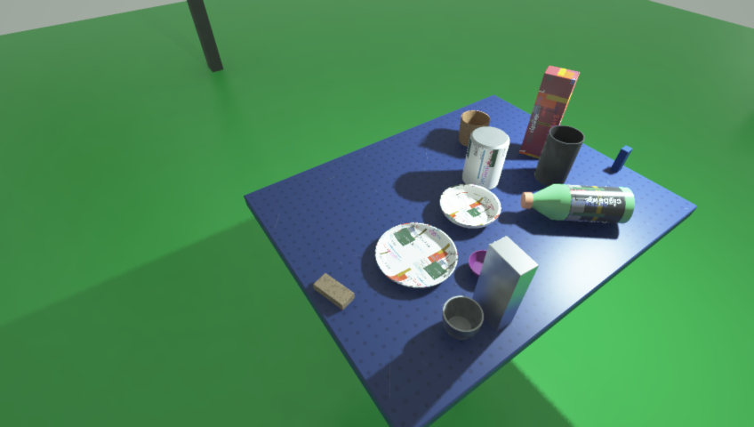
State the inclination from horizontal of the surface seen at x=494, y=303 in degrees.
90
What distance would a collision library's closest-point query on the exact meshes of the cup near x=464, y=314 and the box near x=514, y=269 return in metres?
0.015
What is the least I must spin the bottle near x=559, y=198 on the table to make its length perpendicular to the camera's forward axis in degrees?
5
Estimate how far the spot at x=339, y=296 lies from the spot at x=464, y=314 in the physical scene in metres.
0.193
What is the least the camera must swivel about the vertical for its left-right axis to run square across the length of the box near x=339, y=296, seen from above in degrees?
51
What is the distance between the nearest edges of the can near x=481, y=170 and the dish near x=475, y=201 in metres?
0.013
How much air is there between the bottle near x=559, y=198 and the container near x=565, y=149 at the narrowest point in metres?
0.049
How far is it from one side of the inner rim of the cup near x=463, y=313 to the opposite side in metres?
0.052
